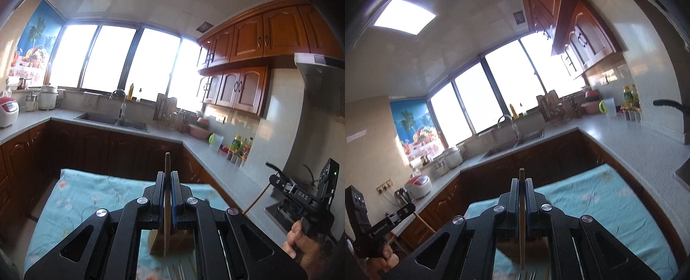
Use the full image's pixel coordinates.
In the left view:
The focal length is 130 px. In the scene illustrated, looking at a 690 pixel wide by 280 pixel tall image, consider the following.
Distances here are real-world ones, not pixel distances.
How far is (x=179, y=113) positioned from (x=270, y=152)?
3.884 feet

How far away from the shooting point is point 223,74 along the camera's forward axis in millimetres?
1229

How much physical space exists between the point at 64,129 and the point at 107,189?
97.2 centimetres

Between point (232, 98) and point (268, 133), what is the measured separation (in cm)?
49.3

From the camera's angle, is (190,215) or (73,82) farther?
(73,82)

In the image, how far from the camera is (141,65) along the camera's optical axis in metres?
1.658

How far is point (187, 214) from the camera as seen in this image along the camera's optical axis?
0.249ft

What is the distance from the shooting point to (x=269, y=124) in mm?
721

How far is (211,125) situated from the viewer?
1.820 metres

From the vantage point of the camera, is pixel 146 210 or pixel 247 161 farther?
pixel 247 161

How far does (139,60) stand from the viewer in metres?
1.623

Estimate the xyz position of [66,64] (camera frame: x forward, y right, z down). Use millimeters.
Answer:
(1329, -1503, -1171)

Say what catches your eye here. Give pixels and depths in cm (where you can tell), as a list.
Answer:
- rice cooker (7, 110)
- chopstick rack (183, 120): 168.2 cm
- double sink (112, 120): 144.0 cm
- grey L-shaped counter (215, 163): 95.4 cm
- turquoise floral cloth (86, 194): 41.4 cm
- light wooden chopstick (166, 207)

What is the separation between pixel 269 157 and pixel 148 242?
0.865m

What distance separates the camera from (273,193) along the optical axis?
60.0cm

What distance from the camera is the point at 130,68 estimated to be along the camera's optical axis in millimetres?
1632

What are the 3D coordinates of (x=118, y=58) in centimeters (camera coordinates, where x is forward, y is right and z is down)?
(154.7, -68.0, -118.5)

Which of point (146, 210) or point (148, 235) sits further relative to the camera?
point (148, 235)
